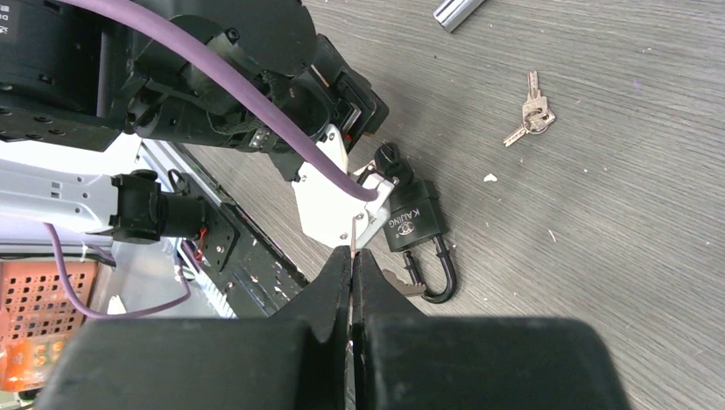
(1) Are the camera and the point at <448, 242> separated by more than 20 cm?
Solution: yes
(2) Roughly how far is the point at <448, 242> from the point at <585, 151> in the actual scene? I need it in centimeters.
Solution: 12.3
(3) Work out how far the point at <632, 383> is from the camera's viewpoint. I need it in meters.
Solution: 0.236
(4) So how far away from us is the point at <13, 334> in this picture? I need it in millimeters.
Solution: 752
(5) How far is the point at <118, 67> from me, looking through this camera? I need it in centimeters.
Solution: 17.7
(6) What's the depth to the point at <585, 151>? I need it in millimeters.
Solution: 267
